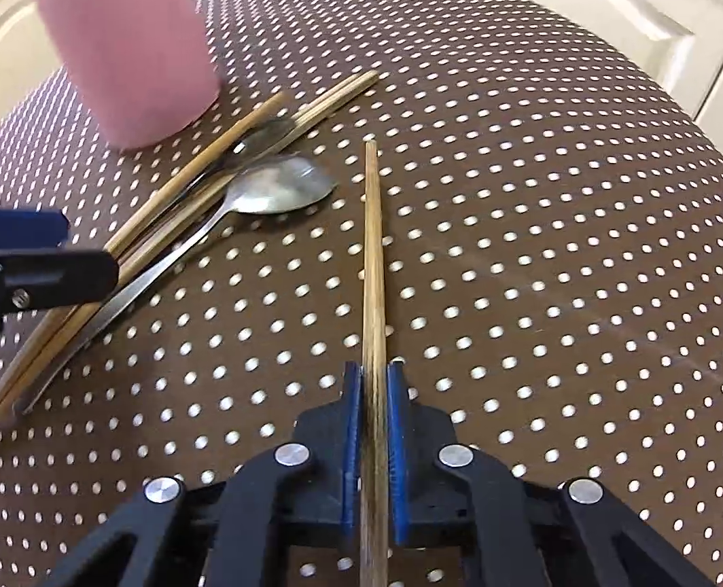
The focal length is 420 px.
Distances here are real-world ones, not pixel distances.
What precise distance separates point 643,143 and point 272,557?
244 millimetres

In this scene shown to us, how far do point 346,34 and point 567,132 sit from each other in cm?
15.4

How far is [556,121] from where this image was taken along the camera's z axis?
0.625 feet

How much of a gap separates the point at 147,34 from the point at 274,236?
0.380 feet

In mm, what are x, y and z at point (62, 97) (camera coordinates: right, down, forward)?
(-239, -150, 242)

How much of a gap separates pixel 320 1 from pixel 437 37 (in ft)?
0.36

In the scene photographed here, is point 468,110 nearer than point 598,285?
No

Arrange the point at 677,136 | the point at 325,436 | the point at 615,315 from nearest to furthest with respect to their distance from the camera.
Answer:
the point at 325,436, the point at 615,315, the point at 677,136

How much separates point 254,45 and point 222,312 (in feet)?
0.64

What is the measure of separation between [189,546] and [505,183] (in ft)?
0.57

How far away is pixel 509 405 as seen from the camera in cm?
12.9

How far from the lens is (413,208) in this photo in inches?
6.60

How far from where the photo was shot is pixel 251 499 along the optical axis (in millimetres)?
67

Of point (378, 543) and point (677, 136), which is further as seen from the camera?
point (677, 136)

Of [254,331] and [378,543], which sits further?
[254,331]

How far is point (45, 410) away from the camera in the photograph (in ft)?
0.43

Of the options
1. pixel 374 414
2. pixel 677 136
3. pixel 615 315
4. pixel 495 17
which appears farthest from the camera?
pixel 495 17

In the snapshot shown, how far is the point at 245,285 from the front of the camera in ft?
0.51

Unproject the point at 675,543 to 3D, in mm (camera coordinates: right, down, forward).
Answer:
(109, 91, 97)

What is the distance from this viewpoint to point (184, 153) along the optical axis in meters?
0.19

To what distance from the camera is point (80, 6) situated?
0.12m

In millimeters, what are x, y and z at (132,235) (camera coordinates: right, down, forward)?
(-97, -23, 159)

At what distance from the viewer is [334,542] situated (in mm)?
69
